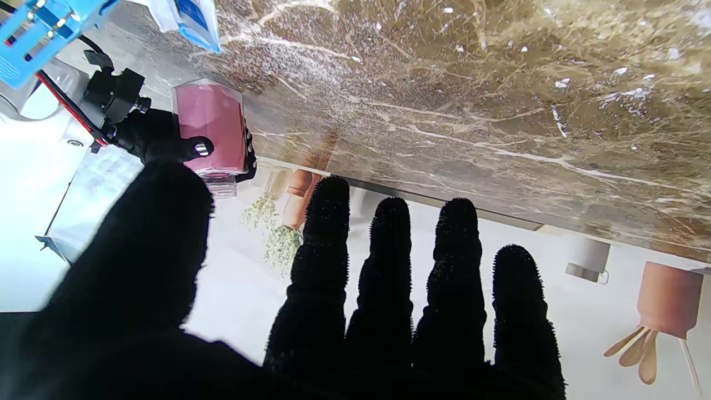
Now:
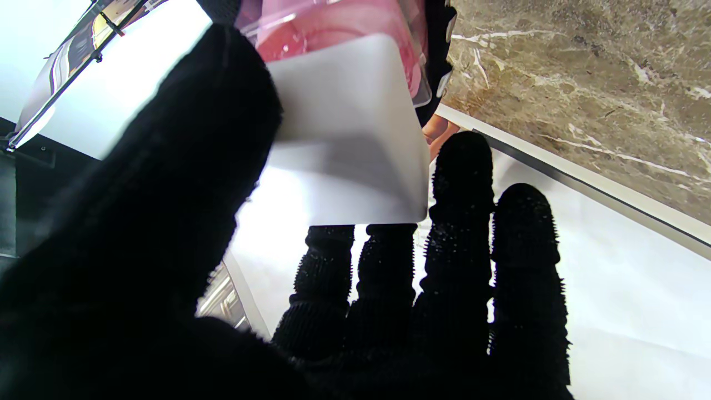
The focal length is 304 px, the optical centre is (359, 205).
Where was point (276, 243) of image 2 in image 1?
[203, 323]
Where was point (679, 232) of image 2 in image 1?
hidden
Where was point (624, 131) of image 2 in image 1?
[389, 171]
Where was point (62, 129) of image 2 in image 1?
out of view
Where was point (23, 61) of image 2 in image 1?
out of view
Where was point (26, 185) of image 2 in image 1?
out of view
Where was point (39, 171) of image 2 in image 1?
out of view
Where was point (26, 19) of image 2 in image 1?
out of view
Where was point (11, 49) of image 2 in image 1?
out of view
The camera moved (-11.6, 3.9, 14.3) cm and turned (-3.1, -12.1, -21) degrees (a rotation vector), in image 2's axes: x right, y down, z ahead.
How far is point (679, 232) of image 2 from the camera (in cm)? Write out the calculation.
Match in image 1: hidden, so can't triangulate
Depth by eye ≈ 39.3 cm
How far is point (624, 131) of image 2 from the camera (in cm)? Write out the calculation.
Match in image 1: (389, 171)
Lens distortion: small
Corrected for the turn = (389, 171) rotated by (3.1, 12.1, 21) degrees = (469, 178)
Disparity in x = 469 - 624 = -155 px
Pixels from centre = 469 - 359 = 110 px
Depth = (focal length × move right - pixels from centre × move ahead) / disparity = (304 × (-11.6) - 110 × 14.3) / (-155) = (-3526.4 - 1573) / (-155) = -5099.4 / (-155) = 32.9 cm
